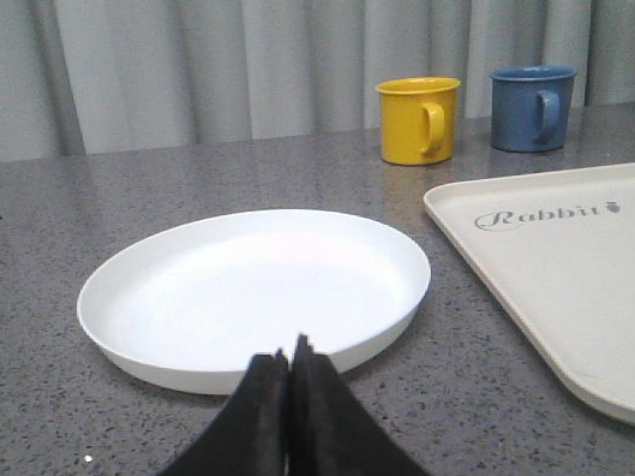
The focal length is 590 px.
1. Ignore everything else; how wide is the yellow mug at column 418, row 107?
around 6.5 cm
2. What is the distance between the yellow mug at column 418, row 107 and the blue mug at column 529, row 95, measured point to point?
around 10.1 cm
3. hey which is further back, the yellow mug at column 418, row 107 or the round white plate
the yellow mug
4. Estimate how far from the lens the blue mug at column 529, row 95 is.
around 52.4 cm
